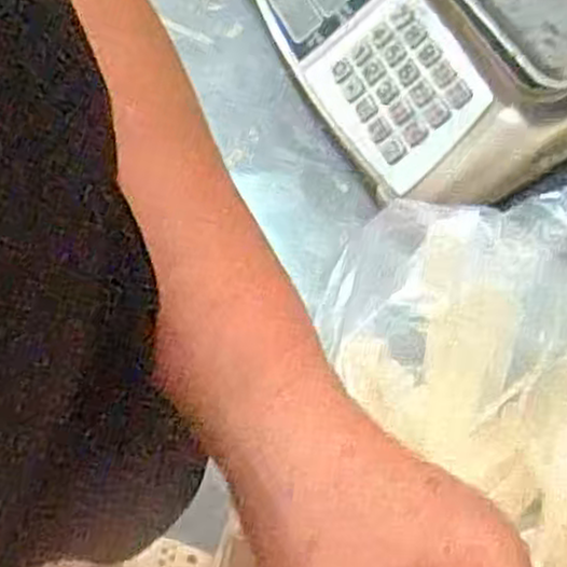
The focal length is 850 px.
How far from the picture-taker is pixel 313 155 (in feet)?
2.096

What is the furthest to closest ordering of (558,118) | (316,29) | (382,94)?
(316,29), (382,94), (558,118)

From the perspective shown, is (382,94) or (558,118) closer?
(558,118)

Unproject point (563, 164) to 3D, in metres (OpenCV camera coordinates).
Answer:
(0.185, -0.079, 0.542)

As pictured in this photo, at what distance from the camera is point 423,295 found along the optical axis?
0.363 metres

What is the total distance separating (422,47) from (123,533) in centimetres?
37.7

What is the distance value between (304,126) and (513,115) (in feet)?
0.578

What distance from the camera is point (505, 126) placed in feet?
1.768

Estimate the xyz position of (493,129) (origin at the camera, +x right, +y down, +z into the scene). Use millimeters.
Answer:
(138, -101, 541)

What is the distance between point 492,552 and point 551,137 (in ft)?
1.200

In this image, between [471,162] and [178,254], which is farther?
[471,162]

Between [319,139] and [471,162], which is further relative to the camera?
[319,139]

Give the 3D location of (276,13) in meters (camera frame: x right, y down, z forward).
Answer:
(-0.006, -0.219, 0.678)

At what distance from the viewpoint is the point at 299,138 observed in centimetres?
65.1

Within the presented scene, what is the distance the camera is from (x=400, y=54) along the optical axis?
58.7 centimetres

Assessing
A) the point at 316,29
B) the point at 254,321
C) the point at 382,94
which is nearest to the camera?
the point at 254,321

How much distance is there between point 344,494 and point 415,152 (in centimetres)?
37.3

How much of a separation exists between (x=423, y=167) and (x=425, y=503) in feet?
1.202

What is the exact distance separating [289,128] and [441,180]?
0.151 m

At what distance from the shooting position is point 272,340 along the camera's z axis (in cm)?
24.5

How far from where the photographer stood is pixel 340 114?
0.613 metres

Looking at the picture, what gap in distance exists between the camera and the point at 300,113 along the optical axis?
25.66 inches

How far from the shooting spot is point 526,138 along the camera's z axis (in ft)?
1.752
